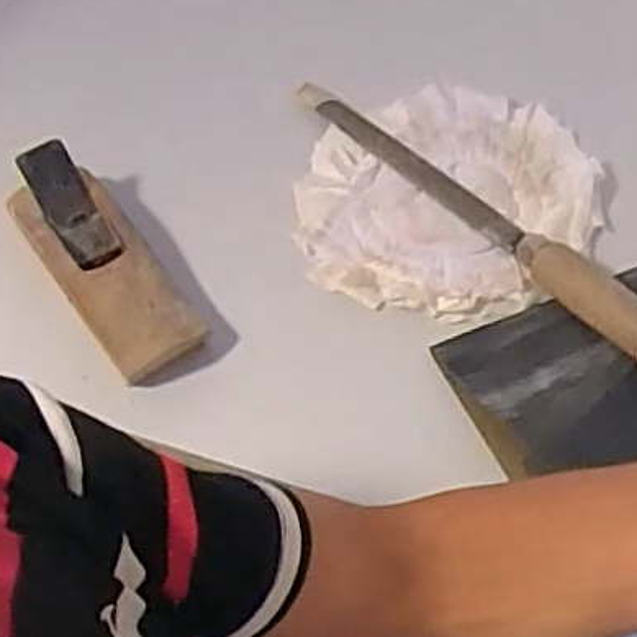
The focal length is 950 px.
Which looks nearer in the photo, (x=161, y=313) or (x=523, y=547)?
(x=523, y=547)

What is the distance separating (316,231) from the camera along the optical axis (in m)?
0.578

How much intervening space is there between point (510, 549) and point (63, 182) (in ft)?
1.133

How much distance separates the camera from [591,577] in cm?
36.7

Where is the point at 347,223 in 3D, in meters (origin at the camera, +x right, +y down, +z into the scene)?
(0.018, -0.056, 0.576)

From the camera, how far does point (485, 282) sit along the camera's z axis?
1.766 ft

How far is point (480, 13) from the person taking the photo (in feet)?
2.990

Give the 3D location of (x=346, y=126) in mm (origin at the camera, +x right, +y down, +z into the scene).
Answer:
(18, -121, 619)

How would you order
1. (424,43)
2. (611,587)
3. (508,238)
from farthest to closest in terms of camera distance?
(424,43)
(508,238)
(611,587)

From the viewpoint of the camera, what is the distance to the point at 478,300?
533 mm

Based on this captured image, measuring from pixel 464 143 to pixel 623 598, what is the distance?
328 millimetres

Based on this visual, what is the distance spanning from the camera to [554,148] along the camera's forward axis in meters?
0.602

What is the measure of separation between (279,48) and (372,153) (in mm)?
464

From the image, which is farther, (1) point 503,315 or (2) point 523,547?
(1) point 503,315

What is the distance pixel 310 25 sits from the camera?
984 mm

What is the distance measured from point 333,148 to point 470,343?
15.8cm

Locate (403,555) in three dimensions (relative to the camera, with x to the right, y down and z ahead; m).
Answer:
(0.035, 0.097, 0.385)

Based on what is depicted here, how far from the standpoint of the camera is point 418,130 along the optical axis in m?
0.625

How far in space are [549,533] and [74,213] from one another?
1.107 feet

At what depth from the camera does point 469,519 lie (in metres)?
0.387

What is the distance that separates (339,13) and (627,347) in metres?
0.573

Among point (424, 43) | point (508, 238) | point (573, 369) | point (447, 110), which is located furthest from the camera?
point (424, 43)
